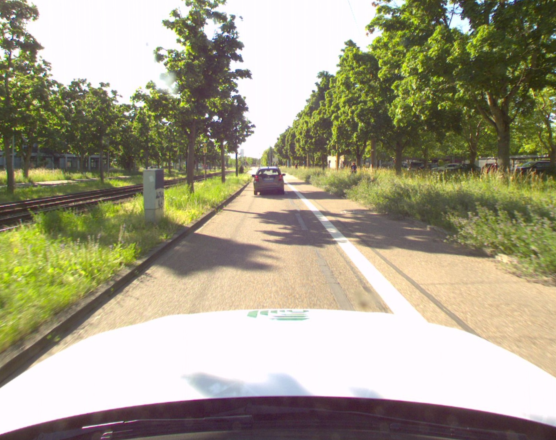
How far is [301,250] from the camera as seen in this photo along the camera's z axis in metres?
7.13

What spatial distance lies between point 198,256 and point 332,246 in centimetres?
251

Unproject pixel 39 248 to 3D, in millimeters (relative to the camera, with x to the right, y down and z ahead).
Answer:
(-4239, 480, 6840)

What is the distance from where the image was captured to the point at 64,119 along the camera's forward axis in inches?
910

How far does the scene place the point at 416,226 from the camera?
9.30 meters

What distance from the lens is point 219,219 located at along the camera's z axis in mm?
11308

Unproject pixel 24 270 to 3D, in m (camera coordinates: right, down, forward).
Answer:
(-3.48, 0.67, 5.31)

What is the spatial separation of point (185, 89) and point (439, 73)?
10.2m

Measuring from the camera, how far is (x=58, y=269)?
204 inches

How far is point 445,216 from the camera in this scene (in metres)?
8.32

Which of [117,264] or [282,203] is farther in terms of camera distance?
[282,203]

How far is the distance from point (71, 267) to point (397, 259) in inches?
191

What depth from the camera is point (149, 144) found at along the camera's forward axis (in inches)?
1689

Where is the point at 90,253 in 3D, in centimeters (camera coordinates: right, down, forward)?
(-265, 45, 544)

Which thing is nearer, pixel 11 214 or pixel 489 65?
pixel 489 65

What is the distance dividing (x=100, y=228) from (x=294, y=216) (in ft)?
17.9

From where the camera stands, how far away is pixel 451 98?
16.5 metres

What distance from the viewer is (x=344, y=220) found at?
10.6 meters

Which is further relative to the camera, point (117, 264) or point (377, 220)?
point (377, 220)

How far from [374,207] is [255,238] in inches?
198

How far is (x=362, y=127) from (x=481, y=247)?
66.5 ft

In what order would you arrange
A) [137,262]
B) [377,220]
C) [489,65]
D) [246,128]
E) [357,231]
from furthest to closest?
[246,128] → [489,65] → [377,220] → [357,231] → [137,262]

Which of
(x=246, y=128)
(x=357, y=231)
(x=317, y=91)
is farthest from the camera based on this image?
(x=317, y=91)
